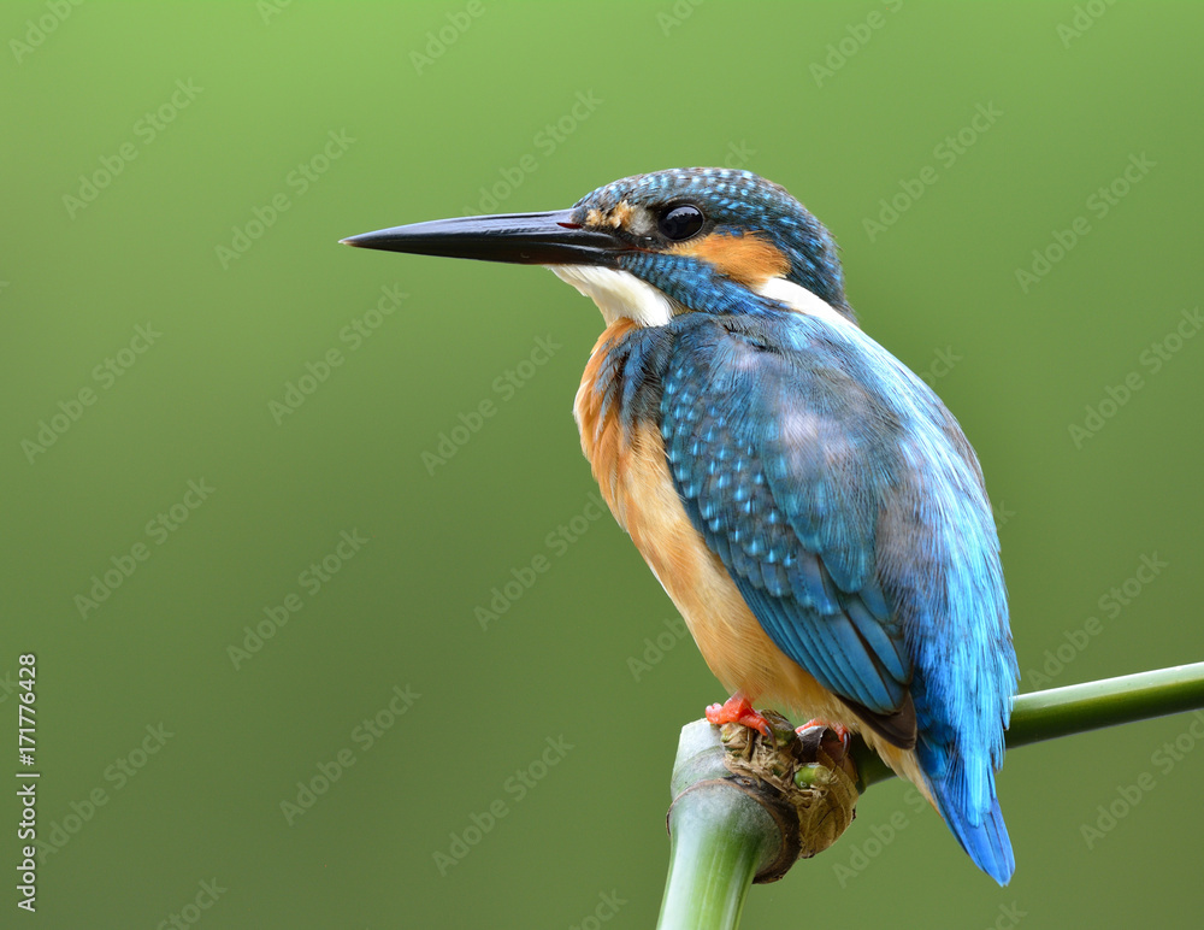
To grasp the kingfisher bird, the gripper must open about 4.9 cm.
